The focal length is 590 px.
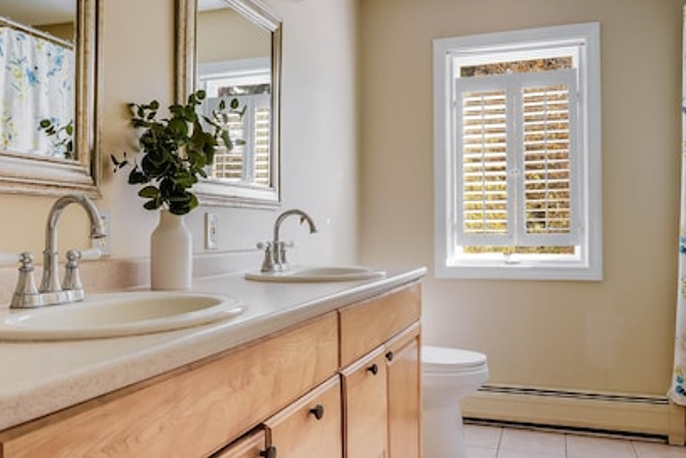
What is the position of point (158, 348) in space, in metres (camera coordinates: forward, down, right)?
(0.73, 0.15, -0.23)

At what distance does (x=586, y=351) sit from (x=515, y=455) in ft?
2.12

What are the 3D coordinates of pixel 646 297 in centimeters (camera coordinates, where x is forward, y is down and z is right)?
(276, 33, 144)

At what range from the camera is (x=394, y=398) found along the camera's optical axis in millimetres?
1798

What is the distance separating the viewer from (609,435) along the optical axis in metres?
2.78

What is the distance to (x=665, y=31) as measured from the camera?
108 inches

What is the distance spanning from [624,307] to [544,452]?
79 cm

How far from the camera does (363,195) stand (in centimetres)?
324

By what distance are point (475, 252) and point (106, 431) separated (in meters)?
2.62

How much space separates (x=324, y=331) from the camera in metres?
1.28

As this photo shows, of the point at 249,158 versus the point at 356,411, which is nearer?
the point at 356,411

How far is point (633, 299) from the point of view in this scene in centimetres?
278

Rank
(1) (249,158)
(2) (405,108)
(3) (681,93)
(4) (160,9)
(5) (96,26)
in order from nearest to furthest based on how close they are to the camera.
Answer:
(5) (96,26), (4) (160,9), (1) (249,158), (3) (681,93), (2) (405,108)

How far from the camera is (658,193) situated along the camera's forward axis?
275 cm

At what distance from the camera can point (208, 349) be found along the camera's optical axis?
0.83 meters

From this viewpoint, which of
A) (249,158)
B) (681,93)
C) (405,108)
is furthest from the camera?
(405,108)

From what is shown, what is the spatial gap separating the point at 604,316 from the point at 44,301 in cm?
254

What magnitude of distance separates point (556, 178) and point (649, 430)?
4.16ft

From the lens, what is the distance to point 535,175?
2.96m

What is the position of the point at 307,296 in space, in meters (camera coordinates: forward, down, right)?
(1.27, 0.15, -0.08)

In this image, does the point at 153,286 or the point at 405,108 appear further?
the point at 405,108

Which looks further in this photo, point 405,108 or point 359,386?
point 405,108

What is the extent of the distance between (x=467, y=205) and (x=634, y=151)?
2.73 feet
